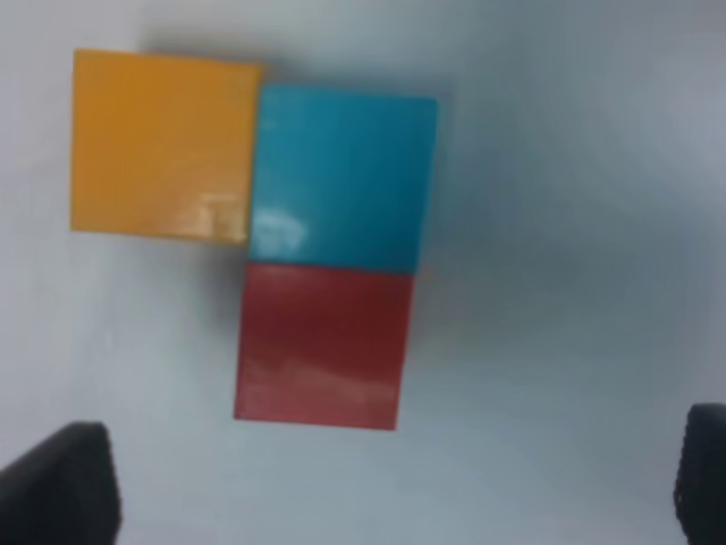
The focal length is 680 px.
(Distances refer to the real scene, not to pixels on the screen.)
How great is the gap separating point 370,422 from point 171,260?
0.08m

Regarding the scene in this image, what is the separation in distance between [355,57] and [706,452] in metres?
0.13

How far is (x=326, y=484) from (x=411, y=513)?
0.092 ft

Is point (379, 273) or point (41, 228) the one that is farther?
point (41, 228)

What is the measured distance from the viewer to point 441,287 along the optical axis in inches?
7.97

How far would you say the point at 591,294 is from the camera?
203 millimetres

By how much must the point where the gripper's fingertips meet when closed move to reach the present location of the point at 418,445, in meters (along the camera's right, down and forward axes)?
(0.013, 0.021, 0.091)

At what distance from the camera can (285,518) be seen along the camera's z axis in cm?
21.3

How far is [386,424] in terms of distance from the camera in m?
0.17

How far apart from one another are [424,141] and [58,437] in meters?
0.10

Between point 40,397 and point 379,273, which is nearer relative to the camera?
point 379,273

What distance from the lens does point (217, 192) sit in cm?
15.9

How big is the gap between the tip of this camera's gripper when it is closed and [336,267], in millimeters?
56

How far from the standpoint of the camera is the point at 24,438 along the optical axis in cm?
20.8

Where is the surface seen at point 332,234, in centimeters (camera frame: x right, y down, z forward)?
(-0.7, -1.0, 16.3)

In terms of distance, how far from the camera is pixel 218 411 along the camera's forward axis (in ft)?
0.68

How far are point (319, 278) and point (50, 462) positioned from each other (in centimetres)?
7.7

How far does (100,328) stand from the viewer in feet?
0.67

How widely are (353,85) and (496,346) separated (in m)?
0.09

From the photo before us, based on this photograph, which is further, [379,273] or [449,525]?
[449,525]

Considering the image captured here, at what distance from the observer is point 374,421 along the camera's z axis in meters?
0.17

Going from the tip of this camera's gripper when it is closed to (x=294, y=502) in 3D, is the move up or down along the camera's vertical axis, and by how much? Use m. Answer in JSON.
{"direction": "down", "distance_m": 0.039}

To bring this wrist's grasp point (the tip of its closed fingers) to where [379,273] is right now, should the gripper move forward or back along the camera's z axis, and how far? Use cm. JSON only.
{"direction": "forward", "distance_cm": 4.4}

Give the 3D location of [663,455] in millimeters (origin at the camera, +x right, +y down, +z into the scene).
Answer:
(93, 55, 212)

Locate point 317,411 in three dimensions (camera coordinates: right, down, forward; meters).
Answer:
(-0.011, 0.033, 0.166)
